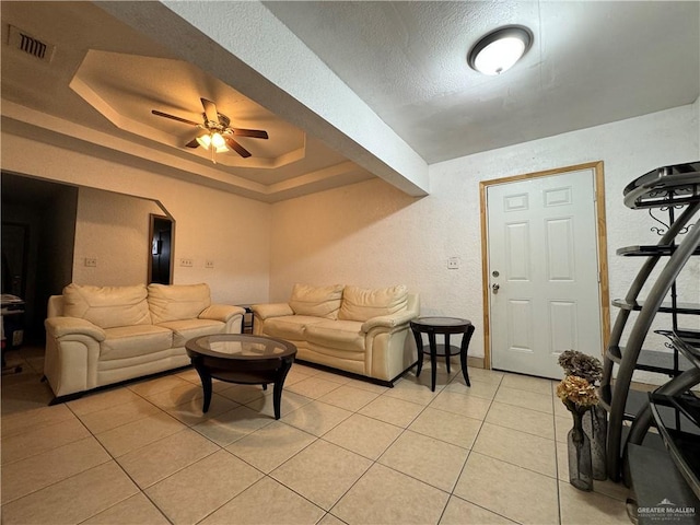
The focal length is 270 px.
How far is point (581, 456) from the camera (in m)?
1.332
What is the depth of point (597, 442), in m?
1.396
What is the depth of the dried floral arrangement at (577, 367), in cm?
151.3
